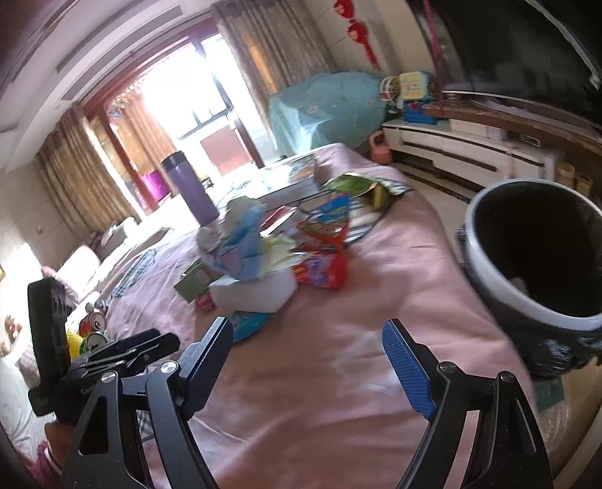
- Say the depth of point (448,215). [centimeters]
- The distance from the camera to point (448,215) is 92.1 cm.
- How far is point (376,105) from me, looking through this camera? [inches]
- From the lens, point (376,105) is about 51.6 in away.
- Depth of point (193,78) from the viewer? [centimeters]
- Looking through the camera, point (193,78) is about 237.8 cm away.
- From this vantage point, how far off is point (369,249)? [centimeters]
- In camera coordinates, point (369,249) has a depth of 23.8 cm.
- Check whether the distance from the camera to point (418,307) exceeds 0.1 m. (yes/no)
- Yes.
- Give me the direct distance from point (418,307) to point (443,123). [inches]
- Measured in 3D, the distance from point (418,307) to point (443,123) is 51.5 in.
